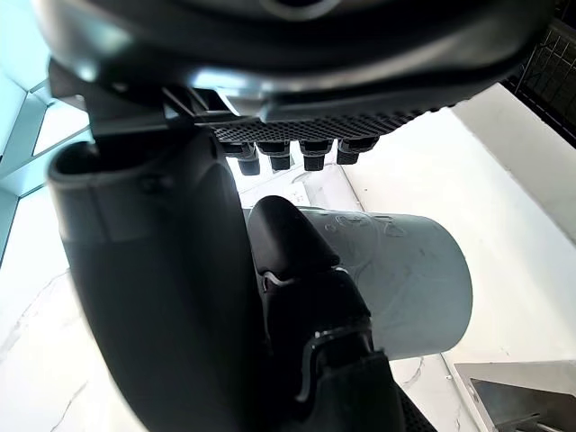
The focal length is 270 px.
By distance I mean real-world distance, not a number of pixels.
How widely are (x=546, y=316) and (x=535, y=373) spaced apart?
0.092m

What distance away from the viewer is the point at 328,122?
0.245 ft

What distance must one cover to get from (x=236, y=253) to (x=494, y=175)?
0.717 feet

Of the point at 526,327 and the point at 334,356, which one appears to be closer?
the point at 334,356

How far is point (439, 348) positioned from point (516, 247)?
0.153m

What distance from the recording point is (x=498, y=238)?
0.753ft

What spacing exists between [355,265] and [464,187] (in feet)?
0.671

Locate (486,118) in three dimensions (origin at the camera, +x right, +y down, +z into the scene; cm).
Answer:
(13.8, -7.2, 19.4)

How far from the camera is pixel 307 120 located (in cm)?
7.1

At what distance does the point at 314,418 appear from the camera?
0.061 m

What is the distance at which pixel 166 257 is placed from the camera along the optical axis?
50mm

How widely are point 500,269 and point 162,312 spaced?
286 mm

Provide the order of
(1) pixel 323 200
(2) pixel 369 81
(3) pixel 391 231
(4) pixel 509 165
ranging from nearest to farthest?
(2) pixel 369 81
(3) pixel 391 231
(4) pixel 509 165
(1) pixel 323 200

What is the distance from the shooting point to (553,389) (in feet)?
0.742

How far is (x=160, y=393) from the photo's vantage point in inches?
2.19

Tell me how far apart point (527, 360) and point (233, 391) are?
12.95 inches

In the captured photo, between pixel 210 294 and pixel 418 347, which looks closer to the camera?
pixel 210 294

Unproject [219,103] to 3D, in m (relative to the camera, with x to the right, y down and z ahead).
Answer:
(-0.017, -0.027, 0.064)

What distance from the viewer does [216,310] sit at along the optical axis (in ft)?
0.188

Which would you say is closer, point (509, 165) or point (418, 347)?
point (418, 347)

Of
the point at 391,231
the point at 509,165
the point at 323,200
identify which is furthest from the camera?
the point at 323,200

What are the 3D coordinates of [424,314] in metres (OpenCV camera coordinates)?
(0.051, 0.036, 0.105)

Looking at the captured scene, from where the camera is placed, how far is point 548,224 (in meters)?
0.171
